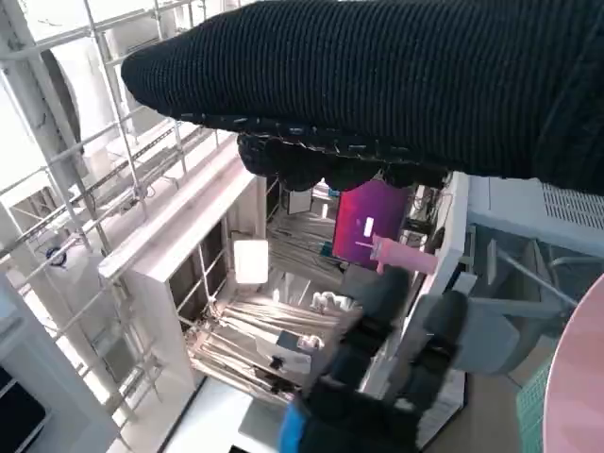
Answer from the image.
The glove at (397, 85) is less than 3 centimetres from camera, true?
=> no
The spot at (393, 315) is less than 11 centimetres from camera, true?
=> no
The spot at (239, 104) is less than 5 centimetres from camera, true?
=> no
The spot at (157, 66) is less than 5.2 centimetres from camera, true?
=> no
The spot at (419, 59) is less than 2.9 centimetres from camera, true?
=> no
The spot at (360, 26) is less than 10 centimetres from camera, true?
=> yes
